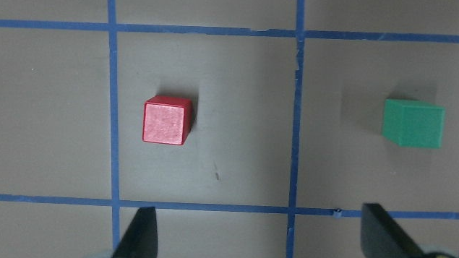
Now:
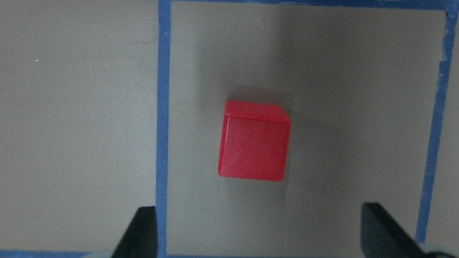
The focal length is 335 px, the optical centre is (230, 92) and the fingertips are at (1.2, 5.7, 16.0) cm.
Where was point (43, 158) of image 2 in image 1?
[37, 134]
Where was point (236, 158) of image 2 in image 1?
[153, 130]
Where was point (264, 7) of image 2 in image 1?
[176, 35]
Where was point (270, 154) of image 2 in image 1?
[175, 127]
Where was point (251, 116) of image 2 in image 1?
[162, 104]
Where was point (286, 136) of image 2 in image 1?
[187, 116]
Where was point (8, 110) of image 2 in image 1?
[14, 101]
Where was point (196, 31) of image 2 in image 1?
[134, 50]
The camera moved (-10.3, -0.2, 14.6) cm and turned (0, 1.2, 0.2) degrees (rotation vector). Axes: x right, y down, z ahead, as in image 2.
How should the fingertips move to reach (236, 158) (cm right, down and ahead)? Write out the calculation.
Match in image 1: (153, 130)
Lens distortion: small
Without the rotation = (153, 130) rotated by (0, -1.2, -0.2) degrees = (146, 130)
Disparity in x = 146 − 236 = -90 px
Pixels from centre = 146 − 230 = -84 px
Depth = (focal length × move right − pixels from centre × move ahead) ÷ disparity = (335 × (-10.3) − (-84) × 14.6) ÷ (-90) = (-3450.5 − (-1226.4)) ÷ (-90) = -2224.1 ÷ (-90) = 24.7 cm
Right of the camera = (x − centre x) × depth ÷ focal length = (236 − 230) × 24.7 ÷ 335 = 0.4 cm
Down from the camera = (y − centre y) × depth ÷ focal length = (158 − 92) × 24.7 ÷ 335 = 4.9 cm
From the fingertips = (right, down, depth) − fingertips = (0.4, 4.9, 24.7) − (1.2, 5.7, 16.0) = (-0.8, -0.8, 8.7) cm
Between the fingers? no
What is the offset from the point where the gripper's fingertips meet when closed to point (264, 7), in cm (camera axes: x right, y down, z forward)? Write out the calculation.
Match in image 1: (176, 35)
Lens distortion: small
Without the rotation = (176, 35) rotated by (0, -1.2, -0.2) degrees = (169, 35)
Disparity in x = 169 − 264 = -95 px
Pixels from centre = 169 − 230 = -61 px
Depth = (focal length × move right − pixels from centre × move ahead) ÷ disparity = (335 × (-10.3) − (-61) × 14.6) ÷ (-95) = (-3450.5 − (-890.6)) ÷ (-95) = -2559.9 ÷ (-95) = 26.9 cm
Right of the camera = (x − centre x) × depth ÷ focal length = (264 − 230) × 26.9 ÷ 335 = 2.7 cm
Down from the camera = (y − centre y) × depth ÷ focal length = (7 − 92) × 26.9 ÷ 335 = -6.8 cm
From the fingertips = (right, down, depth) − fingertips = (2.7, -6.8, 26.9) − (1.2, 5.7, 16.0) = (1.5, -12.5, 10.9) cm
Between the fingers? no
